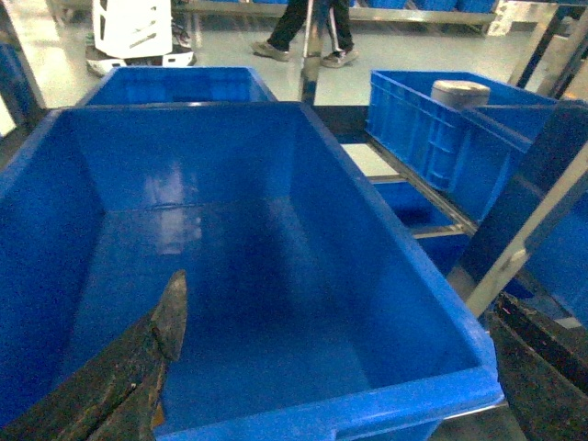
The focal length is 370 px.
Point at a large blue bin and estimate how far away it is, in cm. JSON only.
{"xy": [127, 84], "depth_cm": 86.7}
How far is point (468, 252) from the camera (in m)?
0.39
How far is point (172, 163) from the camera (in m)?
0.58
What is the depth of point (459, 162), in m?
0.69
